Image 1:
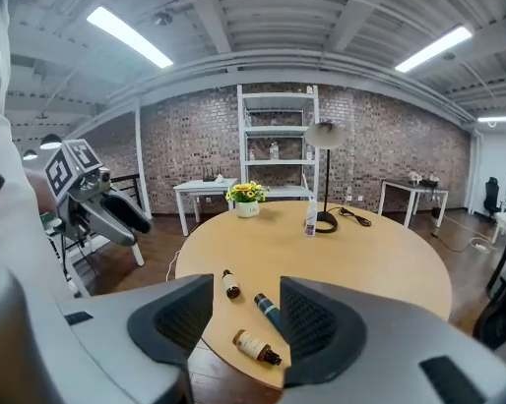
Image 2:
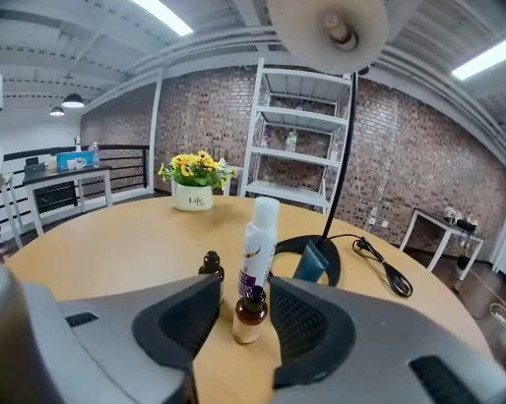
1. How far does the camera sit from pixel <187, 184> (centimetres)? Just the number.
43
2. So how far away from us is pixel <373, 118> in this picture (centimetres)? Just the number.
160
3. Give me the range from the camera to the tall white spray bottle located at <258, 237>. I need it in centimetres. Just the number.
16
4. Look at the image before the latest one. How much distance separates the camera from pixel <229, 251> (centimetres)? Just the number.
48
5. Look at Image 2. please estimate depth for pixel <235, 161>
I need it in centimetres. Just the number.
229
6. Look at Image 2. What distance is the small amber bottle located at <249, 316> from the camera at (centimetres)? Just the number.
11
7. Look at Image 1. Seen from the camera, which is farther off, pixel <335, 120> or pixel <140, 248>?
pixel <335, 120>
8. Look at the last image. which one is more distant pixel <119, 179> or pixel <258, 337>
pixel <119, 179>
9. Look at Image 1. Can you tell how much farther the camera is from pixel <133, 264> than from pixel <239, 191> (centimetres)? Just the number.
64
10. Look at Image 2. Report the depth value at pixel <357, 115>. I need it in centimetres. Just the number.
166
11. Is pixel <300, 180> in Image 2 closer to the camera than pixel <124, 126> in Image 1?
yes
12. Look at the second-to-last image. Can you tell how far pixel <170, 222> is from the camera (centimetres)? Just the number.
263
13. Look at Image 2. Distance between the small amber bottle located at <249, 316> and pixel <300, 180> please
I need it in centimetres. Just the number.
214
